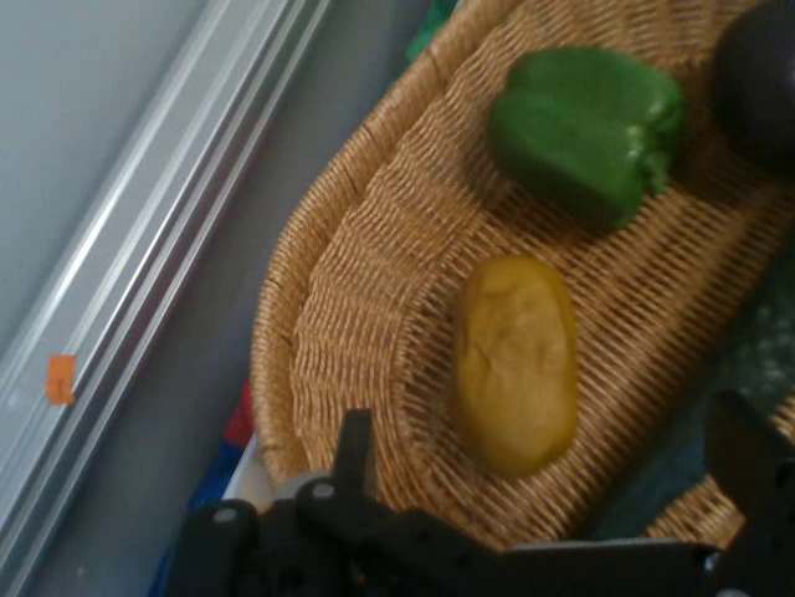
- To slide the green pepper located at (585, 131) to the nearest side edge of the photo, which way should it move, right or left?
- Right
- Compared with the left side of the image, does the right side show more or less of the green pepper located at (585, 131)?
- More
